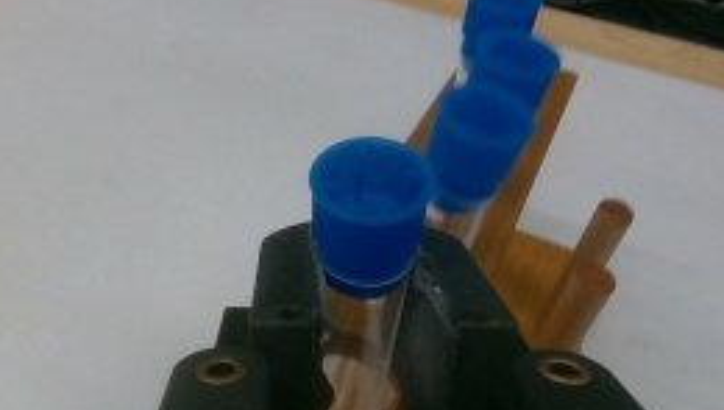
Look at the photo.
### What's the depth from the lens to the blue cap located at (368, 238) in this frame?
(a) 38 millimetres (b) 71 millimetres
b

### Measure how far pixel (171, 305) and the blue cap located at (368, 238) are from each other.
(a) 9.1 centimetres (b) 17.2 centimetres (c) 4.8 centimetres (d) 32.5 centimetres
b

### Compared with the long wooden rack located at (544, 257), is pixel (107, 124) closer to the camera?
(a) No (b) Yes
a

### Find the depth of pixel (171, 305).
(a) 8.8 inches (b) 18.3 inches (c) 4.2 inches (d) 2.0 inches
a

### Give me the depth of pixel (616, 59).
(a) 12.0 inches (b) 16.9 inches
b

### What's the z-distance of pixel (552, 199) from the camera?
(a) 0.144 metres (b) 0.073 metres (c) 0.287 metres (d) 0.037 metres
c

